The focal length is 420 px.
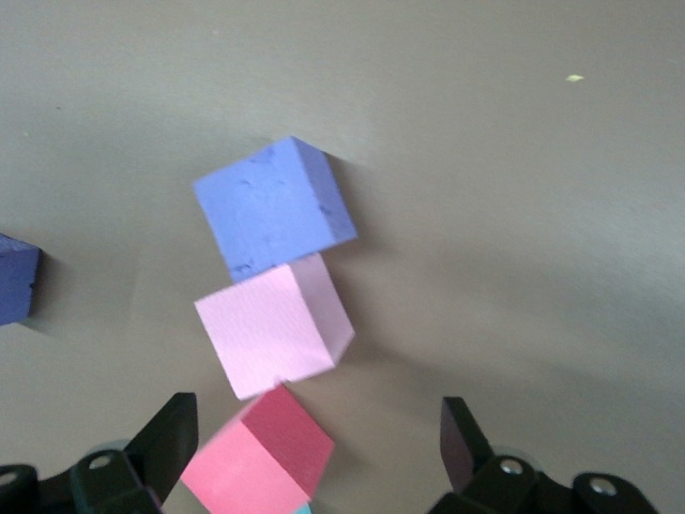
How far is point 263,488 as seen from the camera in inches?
9.36

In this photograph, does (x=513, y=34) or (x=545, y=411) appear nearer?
(x=513, y=34)

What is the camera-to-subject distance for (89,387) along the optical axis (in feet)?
1.06

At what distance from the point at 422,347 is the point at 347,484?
0.12m

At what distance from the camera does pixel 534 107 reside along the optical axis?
0.776 ft

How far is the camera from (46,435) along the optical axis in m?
0.34

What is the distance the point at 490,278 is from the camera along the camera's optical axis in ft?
0.83

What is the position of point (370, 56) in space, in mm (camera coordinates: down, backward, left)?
(-124, -249, -15)

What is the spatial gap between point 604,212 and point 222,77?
9.80 inches

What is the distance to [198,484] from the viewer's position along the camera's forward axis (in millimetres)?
247

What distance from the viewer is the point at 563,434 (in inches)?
10.20

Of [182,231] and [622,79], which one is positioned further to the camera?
[182,231]

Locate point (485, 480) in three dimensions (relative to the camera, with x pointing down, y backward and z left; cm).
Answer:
(5.3, -9.9, -3.4)

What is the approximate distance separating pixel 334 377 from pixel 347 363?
0.046 feet

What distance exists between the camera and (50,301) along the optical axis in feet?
1.04

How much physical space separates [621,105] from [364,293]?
0.18 meters

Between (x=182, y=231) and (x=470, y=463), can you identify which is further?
(x=182, y=231)

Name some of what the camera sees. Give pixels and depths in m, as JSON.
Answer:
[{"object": "pale pink block", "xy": [273, 330], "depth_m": 0.220}, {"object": "red block", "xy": [257, 459], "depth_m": 0.237}, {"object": "purple block", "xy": [273, 209], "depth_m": 0.213}]
